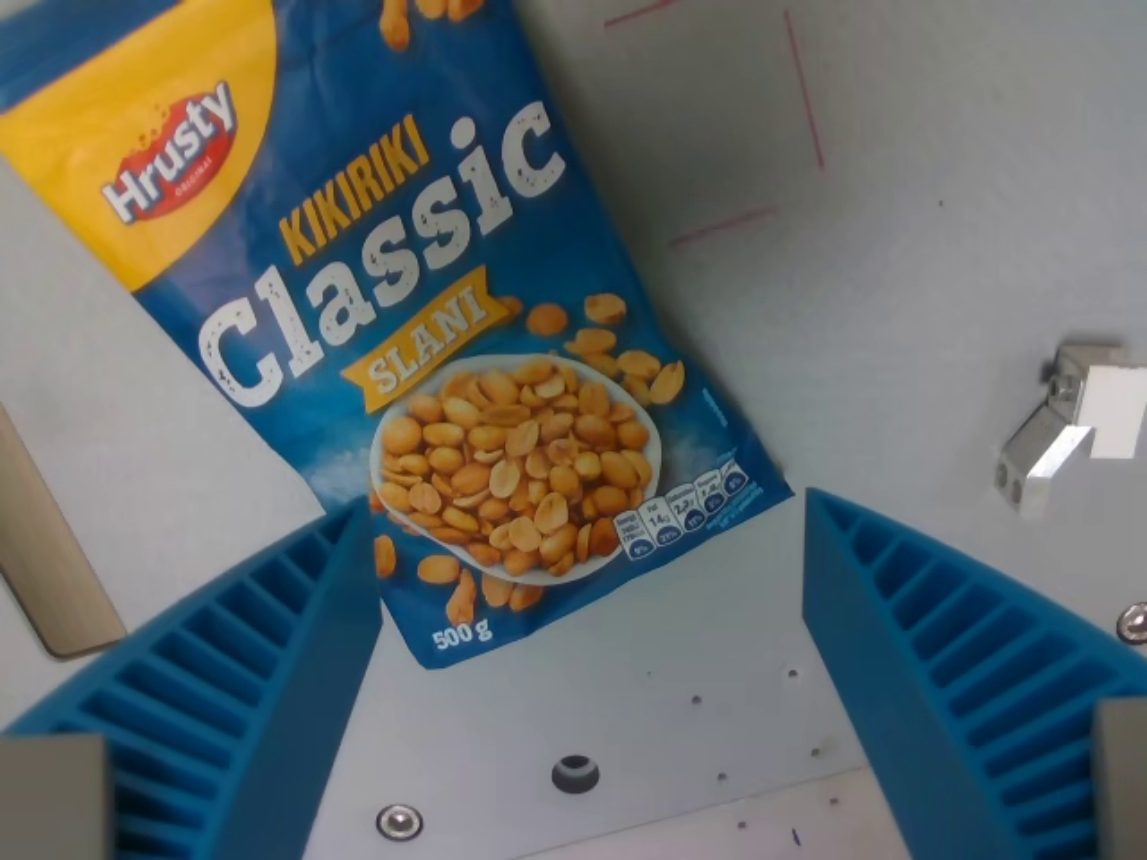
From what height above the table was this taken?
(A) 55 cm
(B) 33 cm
B
